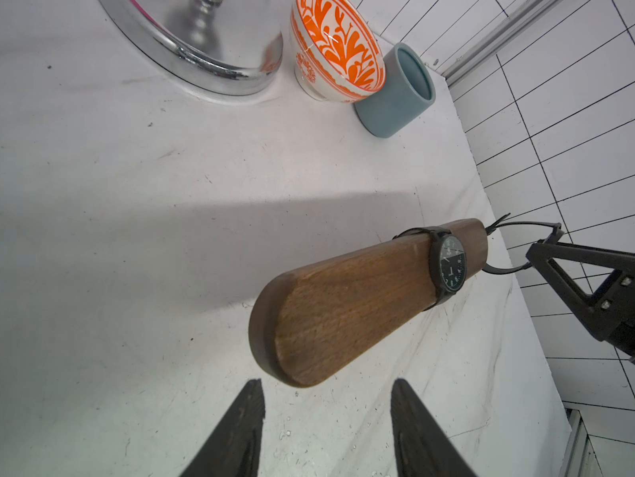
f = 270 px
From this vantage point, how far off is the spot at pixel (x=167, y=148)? From the lens, the spot at pixel (x=167, y=148) is about 18.7 centimeters away.
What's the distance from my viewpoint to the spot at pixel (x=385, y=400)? The camera is separated from the spot at pixel (x=385, y=400) by 24.0 centimeters.
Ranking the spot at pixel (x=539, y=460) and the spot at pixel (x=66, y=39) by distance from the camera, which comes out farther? As for the spot at pixel (x=539, y=460) and the spot at pixel (x=66, y=39), the farther away is the spot at pixel (x=539, y=460).
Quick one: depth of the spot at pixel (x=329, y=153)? From the viewpoint of this photo, the spot at pixel (x=329, y=153) is 28.8 centimeters away.
